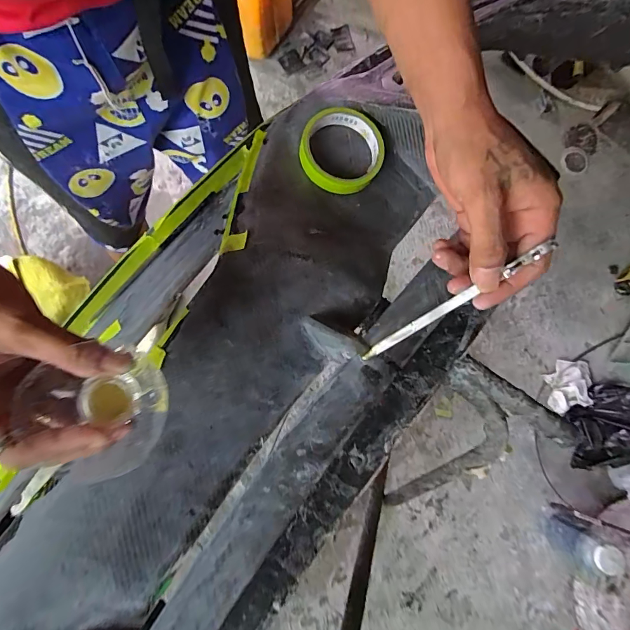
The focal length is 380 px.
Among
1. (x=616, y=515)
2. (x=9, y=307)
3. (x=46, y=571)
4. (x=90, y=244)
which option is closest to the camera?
(x=9, y=307)

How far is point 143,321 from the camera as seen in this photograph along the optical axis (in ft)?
1.215

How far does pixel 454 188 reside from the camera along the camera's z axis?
0.828 feet

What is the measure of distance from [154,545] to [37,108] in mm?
512

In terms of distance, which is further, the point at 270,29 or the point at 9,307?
the point at 270,29

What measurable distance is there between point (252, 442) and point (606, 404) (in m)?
1.177

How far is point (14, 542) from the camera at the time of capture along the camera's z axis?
299mm

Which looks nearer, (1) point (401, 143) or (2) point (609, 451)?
(1) point (401, 143)

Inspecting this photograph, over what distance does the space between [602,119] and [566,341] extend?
35.30 inches

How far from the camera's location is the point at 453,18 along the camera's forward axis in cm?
25.3

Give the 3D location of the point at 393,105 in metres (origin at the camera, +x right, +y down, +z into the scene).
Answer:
(0.083, -0.223, 0.403)

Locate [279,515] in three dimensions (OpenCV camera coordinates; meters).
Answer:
(-0.031, 0.170, 0.322)

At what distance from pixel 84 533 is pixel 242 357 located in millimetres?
188

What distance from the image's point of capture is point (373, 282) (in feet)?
1.249

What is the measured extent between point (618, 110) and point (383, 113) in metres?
1.503

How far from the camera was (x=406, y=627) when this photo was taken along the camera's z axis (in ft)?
3.404

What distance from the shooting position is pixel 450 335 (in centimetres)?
41.4

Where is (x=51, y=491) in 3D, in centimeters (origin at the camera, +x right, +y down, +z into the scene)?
(-21.3, 14.3, 30.6)

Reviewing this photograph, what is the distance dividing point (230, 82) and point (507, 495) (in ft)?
4.082

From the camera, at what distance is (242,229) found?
0.352m

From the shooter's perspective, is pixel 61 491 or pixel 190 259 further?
pixel 190 259

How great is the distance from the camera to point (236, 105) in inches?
22.65

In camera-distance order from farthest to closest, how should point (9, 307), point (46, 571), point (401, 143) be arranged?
point (401, 143) > point (46, 571) > point (9, 307)
